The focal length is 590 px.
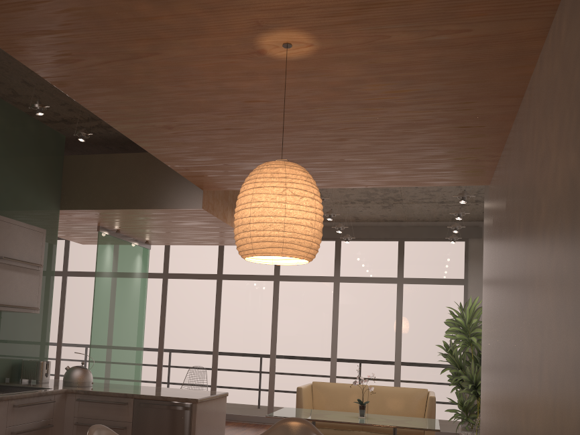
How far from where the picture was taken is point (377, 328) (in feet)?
30.8

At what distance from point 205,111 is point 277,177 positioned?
1.35 metres

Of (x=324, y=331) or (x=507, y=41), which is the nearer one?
(x=507, y=41)

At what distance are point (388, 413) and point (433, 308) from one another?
2.09 metres

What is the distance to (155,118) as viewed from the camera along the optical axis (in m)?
3.92

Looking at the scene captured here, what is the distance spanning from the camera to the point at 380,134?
4.05m

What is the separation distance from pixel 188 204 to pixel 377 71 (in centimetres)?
301

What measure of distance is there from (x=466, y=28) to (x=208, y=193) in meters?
3.56

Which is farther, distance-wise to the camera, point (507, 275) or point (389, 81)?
point (507, 275)

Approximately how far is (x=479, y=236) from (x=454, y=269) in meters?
0.63

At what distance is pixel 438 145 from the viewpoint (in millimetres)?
4212

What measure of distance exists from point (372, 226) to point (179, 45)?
7.13 meters

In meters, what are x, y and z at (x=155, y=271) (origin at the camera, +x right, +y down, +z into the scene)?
(-2.41, 0.97, 10.46)

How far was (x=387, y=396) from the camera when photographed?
312 inches

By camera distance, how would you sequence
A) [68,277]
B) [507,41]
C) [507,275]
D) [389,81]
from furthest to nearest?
[68,277], [507,275], [389,81], [507,41]

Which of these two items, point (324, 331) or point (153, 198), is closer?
point (153, 198)

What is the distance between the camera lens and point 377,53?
117 inches

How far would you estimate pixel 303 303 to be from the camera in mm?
9746

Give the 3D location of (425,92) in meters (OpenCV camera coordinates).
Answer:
(0.74, -0.68, 3.39)

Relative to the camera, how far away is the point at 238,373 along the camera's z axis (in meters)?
9.73

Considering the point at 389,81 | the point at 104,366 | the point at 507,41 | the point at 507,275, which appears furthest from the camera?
the point at 104,366

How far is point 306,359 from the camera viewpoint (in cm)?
954

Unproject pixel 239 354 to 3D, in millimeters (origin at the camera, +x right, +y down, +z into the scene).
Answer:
(-862, 2318, 9802)
